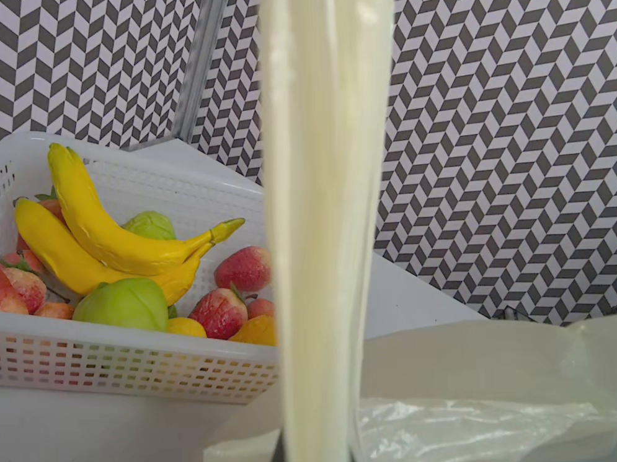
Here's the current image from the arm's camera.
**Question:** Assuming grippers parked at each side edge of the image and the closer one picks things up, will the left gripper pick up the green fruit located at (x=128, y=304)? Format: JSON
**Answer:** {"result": "yes"}

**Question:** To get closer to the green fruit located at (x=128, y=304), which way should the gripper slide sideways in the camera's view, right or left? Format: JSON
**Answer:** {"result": "left"}

